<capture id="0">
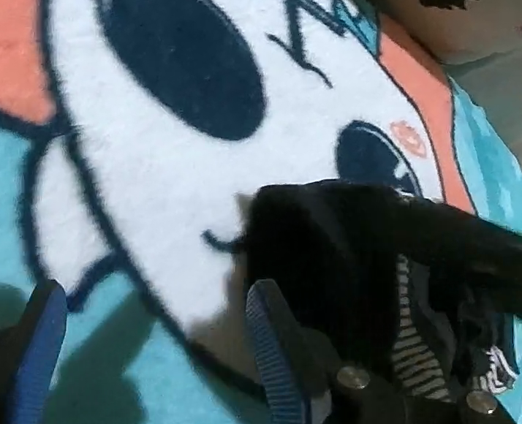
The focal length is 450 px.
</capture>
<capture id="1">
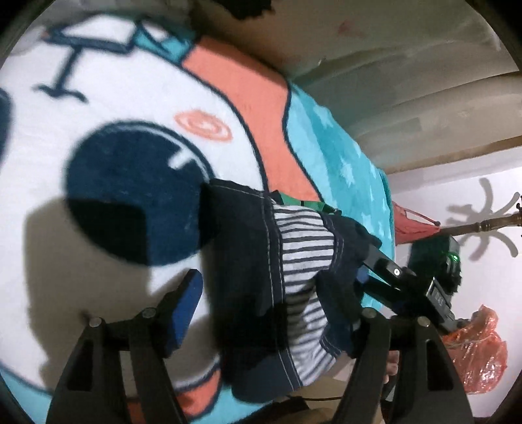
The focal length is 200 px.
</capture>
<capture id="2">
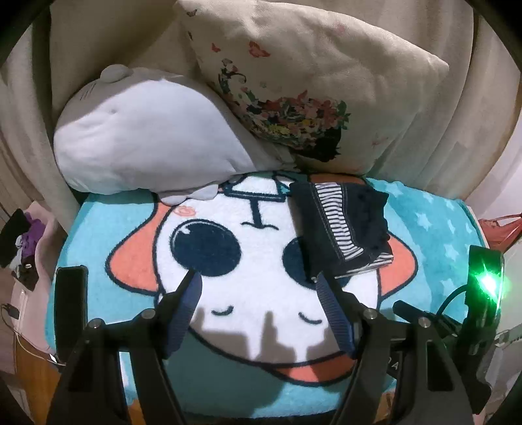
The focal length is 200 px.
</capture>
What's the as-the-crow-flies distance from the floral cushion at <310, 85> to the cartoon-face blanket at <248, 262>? 24.3 cm
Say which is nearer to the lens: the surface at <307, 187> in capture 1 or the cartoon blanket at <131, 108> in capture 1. The cartoon blanket at <131, 108> in capture 1
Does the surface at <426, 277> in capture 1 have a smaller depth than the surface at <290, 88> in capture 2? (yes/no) Yes
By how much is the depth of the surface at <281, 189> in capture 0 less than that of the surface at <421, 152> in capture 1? 23.3 cm
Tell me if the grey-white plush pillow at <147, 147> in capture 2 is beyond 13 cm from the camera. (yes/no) Yes
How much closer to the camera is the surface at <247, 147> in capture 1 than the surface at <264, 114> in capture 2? 9.6 cm
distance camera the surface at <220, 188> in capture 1 12.5 cm
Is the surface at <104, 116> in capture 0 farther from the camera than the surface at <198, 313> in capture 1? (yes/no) Yes
